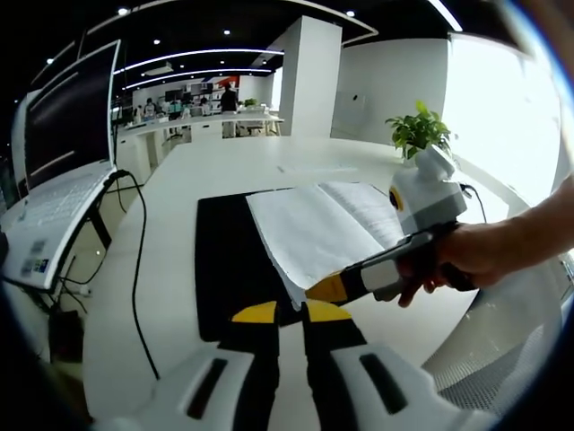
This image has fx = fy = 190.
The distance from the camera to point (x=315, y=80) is 239.4 cm.
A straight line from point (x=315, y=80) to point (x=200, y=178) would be 283.7 cm long.
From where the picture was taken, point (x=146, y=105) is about 342.5 cm away.
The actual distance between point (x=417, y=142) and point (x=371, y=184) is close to 46.1 cm.
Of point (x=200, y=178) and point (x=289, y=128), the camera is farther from point (x=289, y=128).
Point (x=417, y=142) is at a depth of 71.1 cm.
